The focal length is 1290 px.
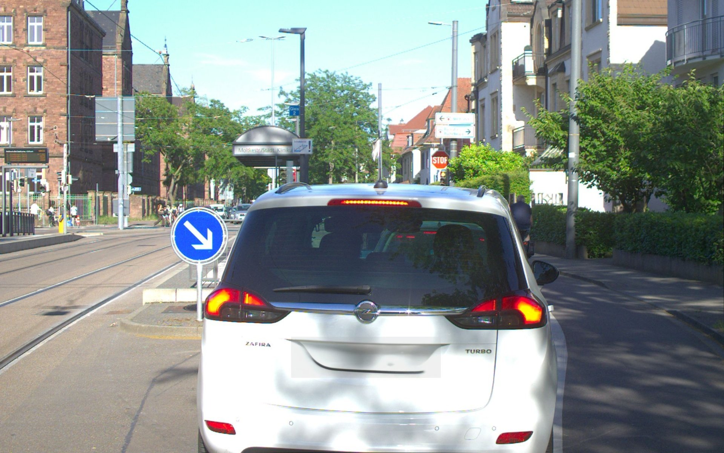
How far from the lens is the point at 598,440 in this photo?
8678 millimetres

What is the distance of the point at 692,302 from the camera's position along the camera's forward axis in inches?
810

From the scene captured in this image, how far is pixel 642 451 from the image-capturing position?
331 inches

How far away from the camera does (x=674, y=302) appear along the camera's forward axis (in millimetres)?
20713

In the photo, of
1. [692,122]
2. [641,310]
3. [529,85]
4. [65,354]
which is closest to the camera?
[65,354]

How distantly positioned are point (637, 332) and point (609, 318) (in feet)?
6.22

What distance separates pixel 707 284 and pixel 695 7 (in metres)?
17.4

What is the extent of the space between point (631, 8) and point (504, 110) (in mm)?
20846

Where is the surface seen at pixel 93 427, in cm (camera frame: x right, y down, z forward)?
(-180, 139, 876)

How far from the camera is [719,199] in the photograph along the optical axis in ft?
95.2

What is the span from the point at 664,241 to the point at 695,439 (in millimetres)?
19226

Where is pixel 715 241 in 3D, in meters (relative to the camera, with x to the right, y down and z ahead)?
(6.73, 0.36, 24.44)

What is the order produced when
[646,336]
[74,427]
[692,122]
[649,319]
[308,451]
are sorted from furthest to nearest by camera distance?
1. [692,122]
2. [649,319]
3. [646,336]
4. [74,427]
5. [308,451]

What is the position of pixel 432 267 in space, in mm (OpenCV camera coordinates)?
(338, 206, 5971)

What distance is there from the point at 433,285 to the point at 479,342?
34cm

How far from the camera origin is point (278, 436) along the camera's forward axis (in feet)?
19.4

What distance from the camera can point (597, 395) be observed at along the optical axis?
10955mm

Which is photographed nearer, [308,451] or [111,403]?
[308,451]

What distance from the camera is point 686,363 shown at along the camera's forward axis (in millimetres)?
13153

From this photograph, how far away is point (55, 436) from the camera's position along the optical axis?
27.9 ft

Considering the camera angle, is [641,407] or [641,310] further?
[641,310]

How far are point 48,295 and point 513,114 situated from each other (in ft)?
157

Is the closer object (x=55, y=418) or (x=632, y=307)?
(x=55, y=418)
